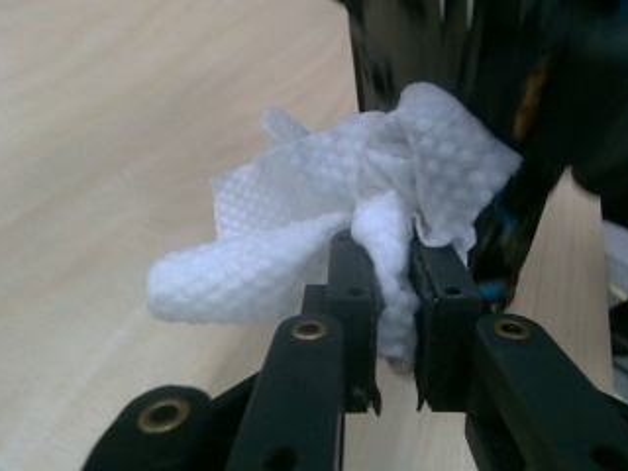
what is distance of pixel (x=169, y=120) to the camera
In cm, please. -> about 23.7 centimetres
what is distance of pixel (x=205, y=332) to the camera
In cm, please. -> about 17.4 centimetres
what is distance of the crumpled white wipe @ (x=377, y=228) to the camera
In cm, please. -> about 9.3 centimetres
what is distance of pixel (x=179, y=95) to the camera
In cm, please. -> about 25.2 centimetres
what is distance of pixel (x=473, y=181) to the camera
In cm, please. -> about 8.6 centimetres
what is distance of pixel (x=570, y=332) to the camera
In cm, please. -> about 24.5 centimetres
